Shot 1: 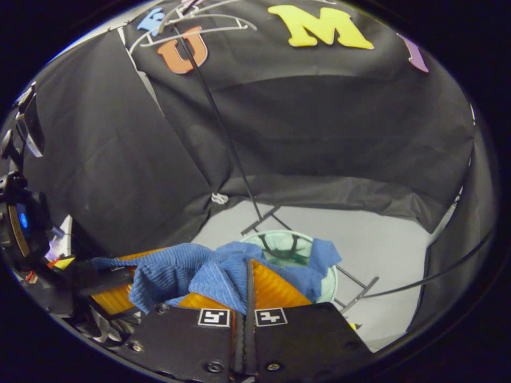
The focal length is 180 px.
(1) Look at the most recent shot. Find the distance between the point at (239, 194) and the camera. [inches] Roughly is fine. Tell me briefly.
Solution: That's 45 inches.
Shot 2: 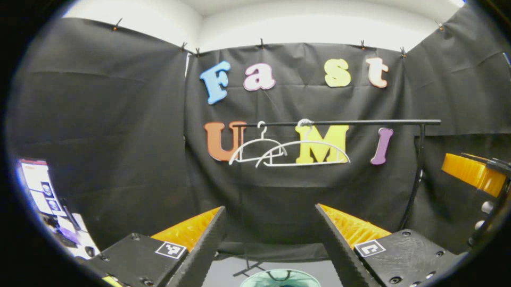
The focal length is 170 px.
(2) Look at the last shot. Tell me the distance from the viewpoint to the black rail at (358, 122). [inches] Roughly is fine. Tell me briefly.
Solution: Its depth is about 18 inches.
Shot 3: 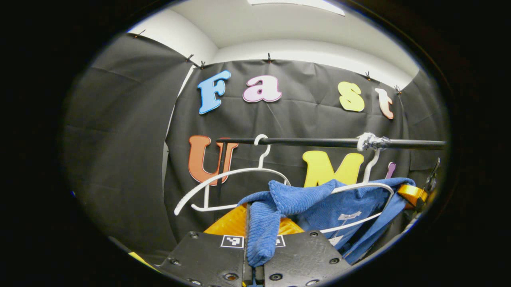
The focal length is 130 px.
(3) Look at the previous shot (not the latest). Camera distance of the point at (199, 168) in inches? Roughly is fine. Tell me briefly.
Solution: 46 inches from the camera.
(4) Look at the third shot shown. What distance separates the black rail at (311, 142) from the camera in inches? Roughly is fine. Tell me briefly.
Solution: 8 inches, roughly.
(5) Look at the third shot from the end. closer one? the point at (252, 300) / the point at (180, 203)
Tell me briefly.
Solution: The point at (252, 300) is closer.
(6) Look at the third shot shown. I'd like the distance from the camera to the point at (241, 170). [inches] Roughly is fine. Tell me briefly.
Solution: 10 inches.
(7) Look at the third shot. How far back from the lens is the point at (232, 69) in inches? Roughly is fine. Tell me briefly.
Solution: Close to 29 inches.
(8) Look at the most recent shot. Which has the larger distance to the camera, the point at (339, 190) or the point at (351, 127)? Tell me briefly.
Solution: The point at (351, 127) is more distant.
